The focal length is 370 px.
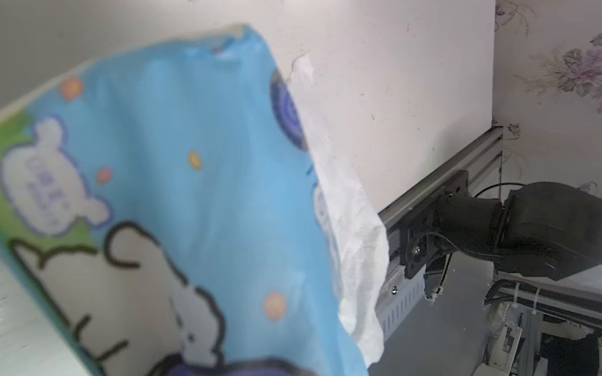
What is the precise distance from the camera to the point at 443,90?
19.36 inches

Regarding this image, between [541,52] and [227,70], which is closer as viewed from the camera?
[227,70]

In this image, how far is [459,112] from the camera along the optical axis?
0.546 meters

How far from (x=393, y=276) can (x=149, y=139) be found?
1.295 ft

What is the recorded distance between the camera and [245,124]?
6.4 cm

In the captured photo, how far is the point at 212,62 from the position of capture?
62 mm

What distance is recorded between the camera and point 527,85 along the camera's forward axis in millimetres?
704

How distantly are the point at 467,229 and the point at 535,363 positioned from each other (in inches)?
39.87

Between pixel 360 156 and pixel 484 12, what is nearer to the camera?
pixel 360 156

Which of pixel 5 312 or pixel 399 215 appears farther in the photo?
pixel 399 215

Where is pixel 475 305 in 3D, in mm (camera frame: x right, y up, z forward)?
(304, -197, 721)

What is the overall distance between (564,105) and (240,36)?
759 millimetres

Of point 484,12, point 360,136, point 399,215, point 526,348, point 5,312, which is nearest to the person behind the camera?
point 5,312

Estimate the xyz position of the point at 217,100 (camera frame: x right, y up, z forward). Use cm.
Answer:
(-1.5, 1.4, 6.2)

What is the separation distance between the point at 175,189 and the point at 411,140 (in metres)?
0.401

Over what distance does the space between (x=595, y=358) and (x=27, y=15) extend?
56.49 inches

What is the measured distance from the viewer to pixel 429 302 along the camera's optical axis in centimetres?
52.8

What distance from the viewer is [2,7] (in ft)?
0.406

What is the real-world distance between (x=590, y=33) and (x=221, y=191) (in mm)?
762

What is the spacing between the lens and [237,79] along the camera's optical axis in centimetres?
6.5

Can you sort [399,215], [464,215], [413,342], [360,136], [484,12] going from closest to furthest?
1. [360,136]
2. [399,215]
3. [464,215]
4. [413,342]
5. [484,12]

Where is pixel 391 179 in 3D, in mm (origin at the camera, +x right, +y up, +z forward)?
(89, 8, 401)

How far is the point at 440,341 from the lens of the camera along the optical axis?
0.590m
